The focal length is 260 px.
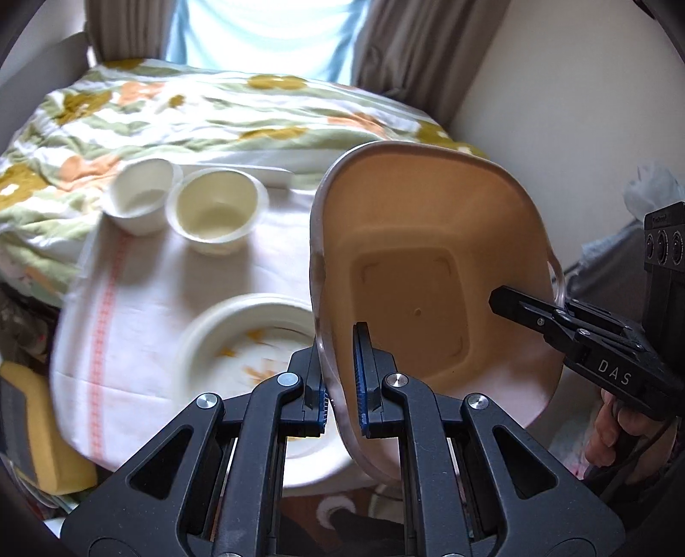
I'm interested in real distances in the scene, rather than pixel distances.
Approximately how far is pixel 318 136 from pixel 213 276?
0.527 metres

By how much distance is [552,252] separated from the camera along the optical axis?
0.428 feet

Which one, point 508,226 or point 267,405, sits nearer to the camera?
point 267,405

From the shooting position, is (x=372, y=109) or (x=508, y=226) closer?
(x=508, y=226)

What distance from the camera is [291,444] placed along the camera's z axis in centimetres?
21.3

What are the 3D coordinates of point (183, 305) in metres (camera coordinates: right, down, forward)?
(-0.178, 0.048, 0.255)

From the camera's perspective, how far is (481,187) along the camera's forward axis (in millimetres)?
139

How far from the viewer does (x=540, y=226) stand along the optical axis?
0.133 m

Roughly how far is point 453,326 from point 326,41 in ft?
4.785

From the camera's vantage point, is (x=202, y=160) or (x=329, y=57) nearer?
(x=202, y=160)

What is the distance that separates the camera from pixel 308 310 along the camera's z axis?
0.253 metres

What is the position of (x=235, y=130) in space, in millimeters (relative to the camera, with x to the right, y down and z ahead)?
(-329, -407, 693)

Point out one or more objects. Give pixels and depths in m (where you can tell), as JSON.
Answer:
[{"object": "bowls", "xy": [213, 210], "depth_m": 0.310}, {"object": "window", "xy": [261, 38]}]

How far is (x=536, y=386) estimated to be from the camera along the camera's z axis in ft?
0.396

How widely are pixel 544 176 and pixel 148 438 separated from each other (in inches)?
47.01

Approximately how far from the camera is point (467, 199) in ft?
0.489

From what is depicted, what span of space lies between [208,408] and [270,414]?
0.063 ft

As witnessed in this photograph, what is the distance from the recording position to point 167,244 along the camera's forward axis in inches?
11.22
